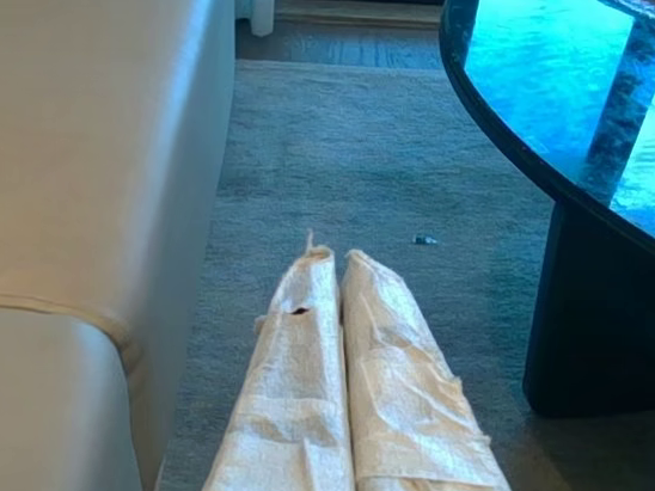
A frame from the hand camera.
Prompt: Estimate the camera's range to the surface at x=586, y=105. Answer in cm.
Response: 68.6 cm, roughly.

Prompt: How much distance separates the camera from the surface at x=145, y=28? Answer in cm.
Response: 75.1 cm, roughly.

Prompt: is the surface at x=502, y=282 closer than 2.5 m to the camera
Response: yes

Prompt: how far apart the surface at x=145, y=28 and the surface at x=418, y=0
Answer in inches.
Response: Around 52.2 in, point to point.

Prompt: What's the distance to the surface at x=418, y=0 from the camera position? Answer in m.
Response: Its depth is about 1.960 m.

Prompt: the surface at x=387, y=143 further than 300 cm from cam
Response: no

